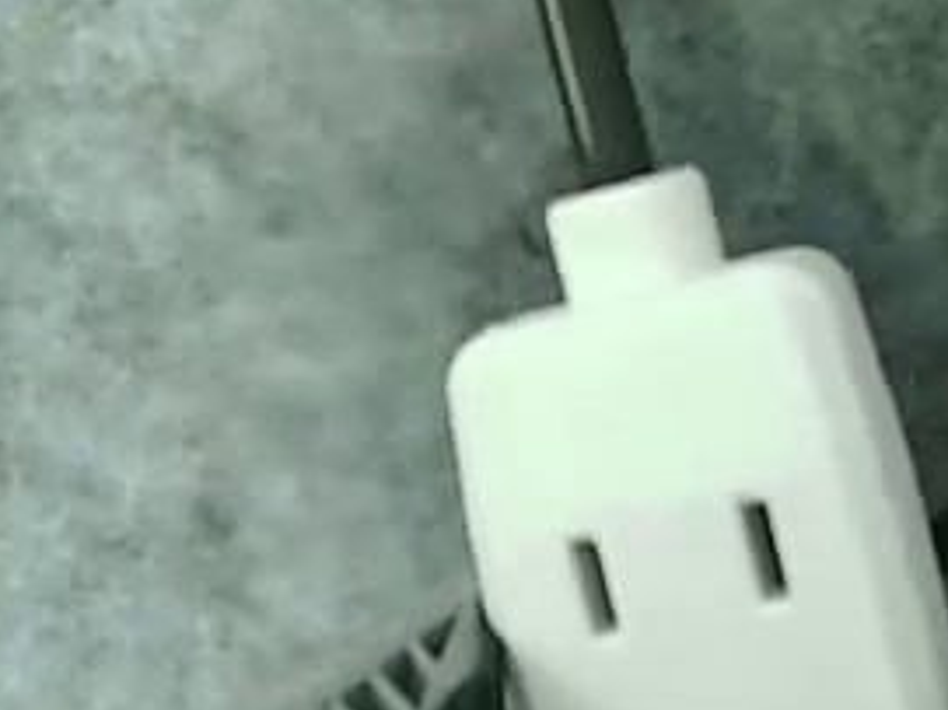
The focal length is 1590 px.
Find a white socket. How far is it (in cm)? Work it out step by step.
Pixel: (704, 704)
Opposite edges: (508, 647), (928, 538)
Size in the image = √((928 - 508)² + (647 - 538)²) = 434 px
Actual size ≈ 2.8 cm
Distance from the camera = focal length × actual size / size in the image = 1590 × 2.8 / 434 = 10.3 cm
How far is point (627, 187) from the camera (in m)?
0.096
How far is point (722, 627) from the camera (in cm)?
9.8
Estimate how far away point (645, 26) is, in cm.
10.7
